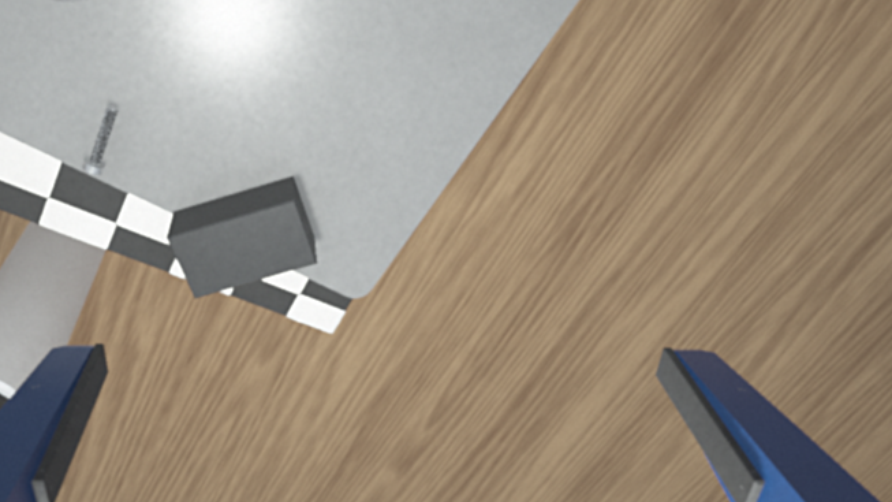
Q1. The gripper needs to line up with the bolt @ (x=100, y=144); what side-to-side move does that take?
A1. My estimate is 16.3 centimeters to the left.

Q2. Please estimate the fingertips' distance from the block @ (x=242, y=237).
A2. 40.8 centimeters, roughly.

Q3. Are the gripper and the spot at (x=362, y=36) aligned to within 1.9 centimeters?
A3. No

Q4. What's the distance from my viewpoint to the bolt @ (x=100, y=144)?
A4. Somewhere near 49.8 centimeters.

